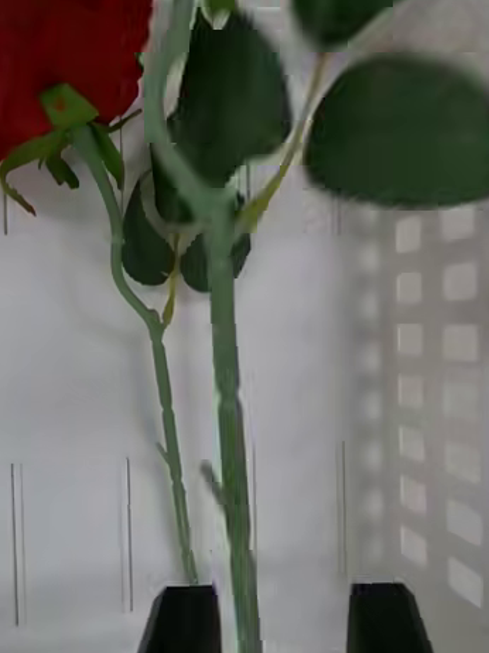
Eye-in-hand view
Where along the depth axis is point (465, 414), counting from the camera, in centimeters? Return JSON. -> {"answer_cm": 22.8}
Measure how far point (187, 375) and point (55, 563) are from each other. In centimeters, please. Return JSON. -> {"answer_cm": 10.5}
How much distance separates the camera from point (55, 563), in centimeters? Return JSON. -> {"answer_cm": 26.0}
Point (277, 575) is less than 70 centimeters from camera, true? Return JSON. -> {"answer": true}
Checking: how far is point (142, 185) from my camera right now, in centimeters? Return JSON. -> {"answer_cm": 25.2}
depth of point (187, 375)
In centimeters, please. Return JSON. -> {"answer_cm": 27.1}
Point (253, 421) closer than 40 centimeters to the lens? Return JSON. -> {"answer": true}
